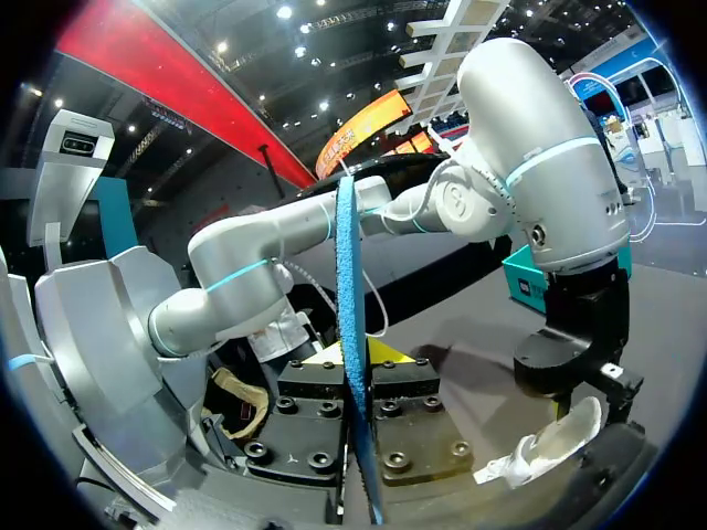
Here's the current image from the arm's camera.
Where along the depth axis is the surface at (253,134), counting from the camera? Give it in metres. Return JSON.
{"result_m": 5.12}

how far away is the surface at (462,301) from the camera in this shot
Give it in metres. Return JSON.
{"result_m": 0.87}

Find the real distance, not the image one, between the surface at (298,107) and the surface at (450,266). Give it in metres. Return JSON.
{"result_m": 5.57}

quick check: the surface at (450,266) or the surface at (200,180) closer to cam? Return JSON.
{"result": "surface at (450,266)"}

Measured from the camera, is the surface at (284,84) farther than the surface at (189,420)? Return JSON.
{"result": true}

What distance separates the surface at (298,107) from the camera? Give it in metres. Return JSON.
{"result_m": 5.29}

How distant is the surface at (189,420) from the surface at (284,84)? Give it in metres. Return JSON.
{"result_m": 6.18}

